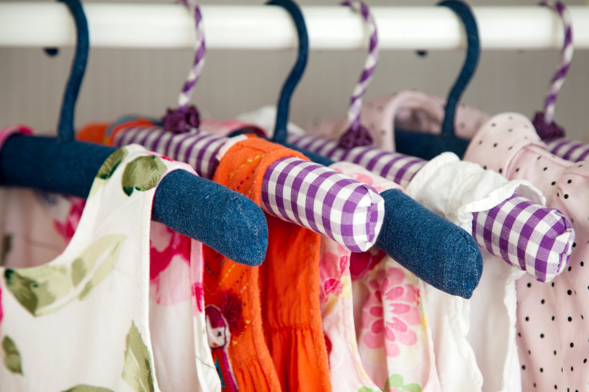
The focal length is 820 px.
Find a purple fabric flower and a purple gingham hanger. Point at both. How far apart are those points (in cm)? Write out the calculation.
Purple fabric flower: at (181, 120), depth: about 59.9 cm
Purple gingham hanger: at (486, 224), depth: about 49.0 cm
Gap across the image: about 21.2 cm
Depth gap = 59.9 - 49.0 = 10.9 cm
Total distance = sqrt(gap across the image^2 + depth gap^2) = sqrt(21.2^2 + 10.9^2) = 23.8 cm
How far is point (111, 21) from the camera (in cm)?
56.9
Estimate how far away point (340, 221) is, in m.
0.439
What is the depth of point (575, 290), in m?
0.497
